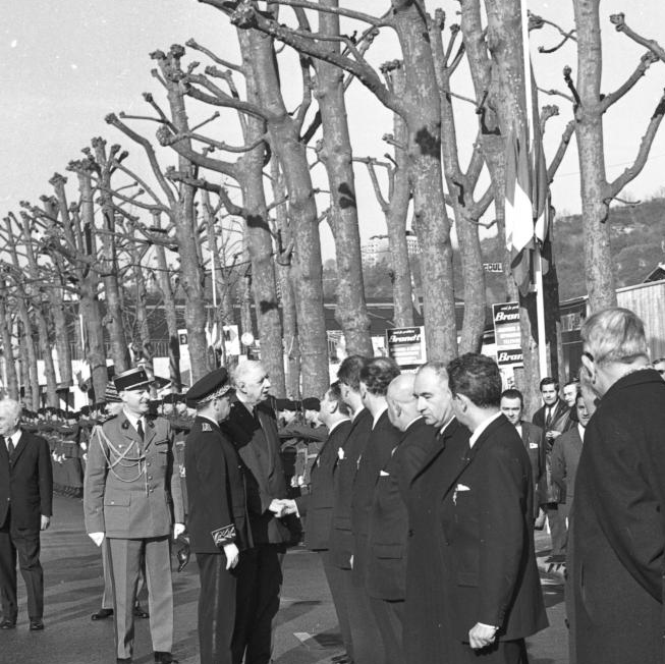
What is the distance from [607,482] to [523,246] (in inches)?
449

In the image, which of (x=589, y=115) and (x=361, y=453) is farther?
(x=589, y=115)

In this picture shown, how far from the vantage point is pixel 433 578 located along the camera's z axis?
829cm

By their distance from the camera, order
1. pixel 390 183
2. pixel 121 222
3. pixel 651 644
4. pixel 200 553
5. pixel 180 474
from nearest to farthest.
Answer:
1. pixel 651 644
2. pixel 200 553
3. pixel 180 474
4. pixel 390 183
5. pixel 121 222

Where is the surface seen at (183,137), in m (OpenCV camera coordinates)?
(-2.82, -3.71, 35.82)

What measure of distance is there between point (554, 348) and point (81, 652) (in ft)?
36.1

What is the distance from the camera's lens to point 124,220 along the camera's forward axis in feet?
191

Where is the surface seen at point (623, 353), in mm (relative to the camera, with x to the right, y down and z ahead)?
(993, 74, 6225)

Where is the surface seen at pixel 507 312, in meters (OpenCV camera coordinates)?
(2.45, -0.28, 25.68)

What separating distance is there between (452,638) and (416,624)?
0.23m

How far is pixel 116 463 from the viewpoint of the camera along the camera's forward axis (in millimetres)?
13687

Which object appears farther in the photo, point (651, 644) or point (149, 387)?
point (149, 387)

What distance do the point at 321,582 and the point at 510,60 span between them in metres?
5.78

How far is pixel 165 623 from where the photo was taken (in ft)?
44.0

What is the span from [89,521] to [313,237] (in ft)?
51.2

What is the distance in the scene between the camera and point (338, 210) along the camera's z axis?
2936 cm

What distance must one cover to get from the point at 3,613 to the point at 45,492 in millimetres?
1342

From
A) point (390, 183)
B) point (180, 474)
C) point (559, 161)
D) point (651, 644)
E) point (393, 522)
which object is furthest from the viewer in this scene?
point (390, 183)

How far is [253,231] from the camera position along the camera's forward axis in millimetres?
33548

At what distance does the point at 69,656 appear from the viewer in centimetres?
1418

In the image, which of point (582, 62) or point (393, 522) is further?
point (582, 62)

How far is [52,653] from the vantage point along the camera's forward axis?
47.3 ft

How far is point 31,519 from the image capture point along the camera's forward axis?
55.2ft
